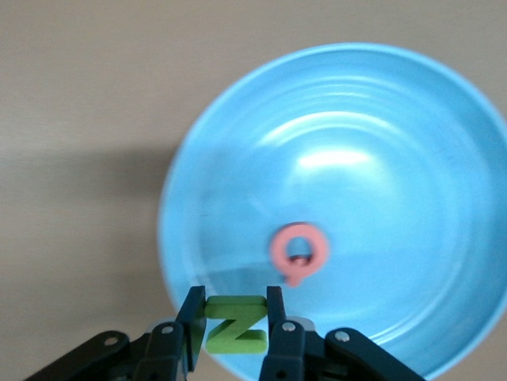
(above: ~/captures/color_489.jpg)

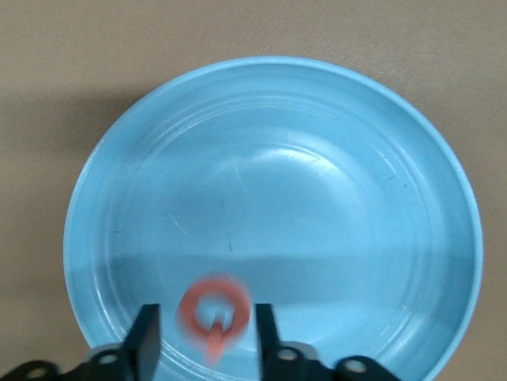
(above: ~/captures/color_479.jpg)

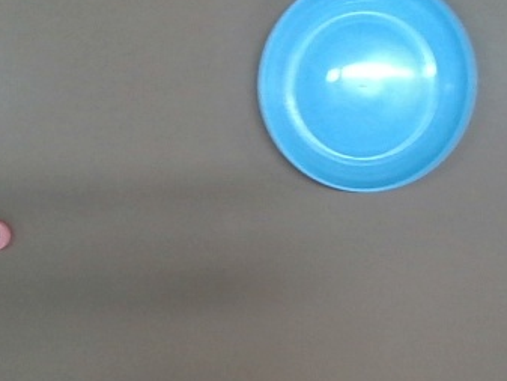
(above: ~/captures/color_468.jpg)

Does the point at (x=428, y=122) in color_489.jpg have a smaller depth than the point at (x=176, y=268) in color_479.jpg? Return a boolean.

true

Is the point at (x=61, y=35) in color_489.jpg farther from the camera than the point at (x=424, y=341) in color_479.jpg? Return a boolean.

false

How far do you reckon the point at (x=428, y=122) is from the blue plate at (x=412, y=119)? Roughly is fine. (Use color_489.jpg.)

about 9mm

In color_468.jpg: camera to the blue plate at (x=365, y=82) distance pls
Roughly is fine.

about 553mm

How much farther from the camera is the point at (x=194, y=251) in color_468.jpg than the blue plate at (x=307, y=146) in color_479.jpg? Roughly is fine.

411mm

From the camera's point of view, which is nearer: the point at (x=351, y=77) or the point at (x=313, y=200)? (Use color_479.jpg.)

the point at (x=351, y=77)

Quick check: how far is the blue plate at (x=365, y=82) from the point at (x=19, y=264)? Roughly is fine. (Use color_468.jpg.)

about 398mm

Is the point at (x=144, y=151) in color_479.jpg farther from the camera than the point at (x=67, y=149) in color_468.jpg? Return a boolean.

false

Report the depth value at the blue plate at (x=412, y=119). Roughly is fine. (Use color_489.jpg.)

about 172mm

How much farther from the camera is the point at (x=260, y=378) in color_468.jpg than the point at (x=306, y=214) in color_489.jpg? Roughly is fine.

429mm

